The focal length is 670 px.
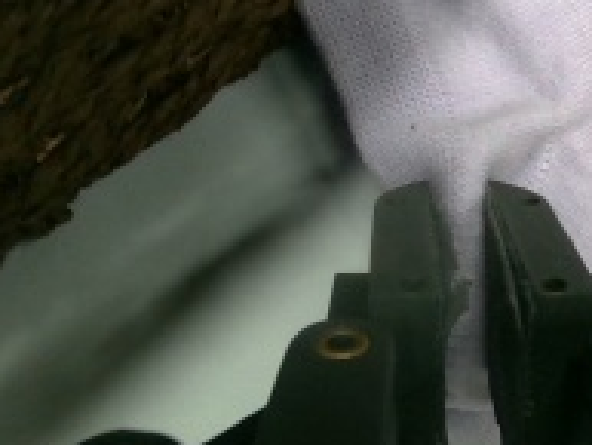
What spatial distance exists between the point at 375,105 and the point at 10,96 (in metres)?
0.049

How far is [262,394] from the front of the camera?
0.112 m

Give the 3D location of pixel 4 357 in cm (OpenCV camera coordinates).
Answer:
(-4.6, 2.1, 11.4)

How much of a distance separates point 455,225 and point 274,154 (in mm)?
44

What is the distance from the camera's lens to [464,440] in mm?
105

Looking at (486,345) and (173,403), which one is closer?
(486,345)

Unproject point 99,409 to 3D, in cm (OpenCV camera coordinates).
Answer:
(-3.0, 2.9, 11.2)

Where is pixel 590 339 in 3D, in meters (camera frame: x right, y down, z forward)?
(0.031, 0.012, 0.067)

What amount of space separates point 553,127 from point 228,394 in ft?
0.218

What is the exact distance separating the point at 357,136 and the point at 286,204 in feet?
0.086

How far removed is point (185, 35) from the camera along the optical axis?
103mm

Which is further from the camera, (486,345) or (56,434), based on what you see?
(56,434)

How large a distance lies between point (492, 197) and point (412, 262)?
18mm

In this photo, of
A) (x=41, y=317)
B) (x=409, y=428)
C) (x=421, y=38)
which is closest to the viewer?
(x=409, y=428)

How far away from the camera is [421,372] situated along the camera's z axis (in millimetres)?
74

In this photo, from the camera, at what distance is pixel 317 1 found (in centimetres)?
10.0

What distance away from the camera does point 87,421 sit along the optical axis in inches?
4.38

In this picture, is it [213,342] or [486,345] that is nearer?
[486,345]

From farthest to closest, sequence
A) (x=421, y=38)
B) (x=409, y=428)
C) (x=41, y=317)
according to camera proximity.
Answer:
(x=41, y=317) > (x=421, y=38) > (x=409, y=428)

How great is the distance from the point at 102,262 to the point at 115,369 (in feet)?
0.059

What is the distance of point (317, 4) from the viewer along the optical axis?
0.100 m

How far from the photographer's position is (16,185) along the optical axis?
10.1 centimetres

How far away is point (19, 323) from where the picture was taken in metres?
0.116
